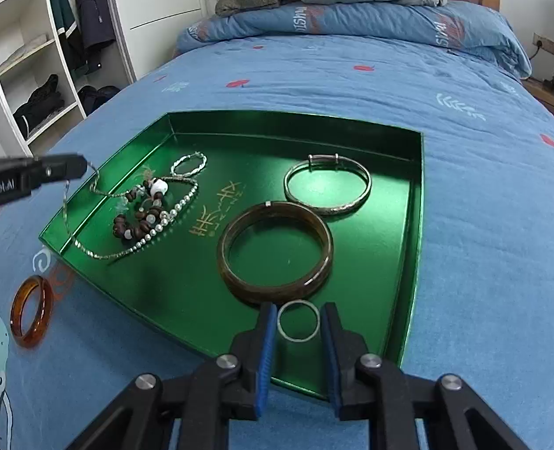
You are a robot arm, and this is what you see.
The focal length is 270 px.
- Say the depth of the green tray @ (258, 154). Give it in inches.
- 10.2 inches
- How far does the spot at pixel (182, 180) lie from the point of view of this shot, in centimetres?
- 24.7 centimetres
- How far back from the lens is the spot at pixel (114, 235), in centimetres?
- 20.8 centimetres
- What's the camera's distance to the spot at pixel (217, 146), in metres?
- 0.283 metres
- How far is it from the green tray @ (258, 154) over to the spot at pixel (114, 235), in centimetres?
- 15.5 centimetres
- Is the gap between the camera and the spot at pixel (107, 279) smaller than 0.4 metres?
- Yes
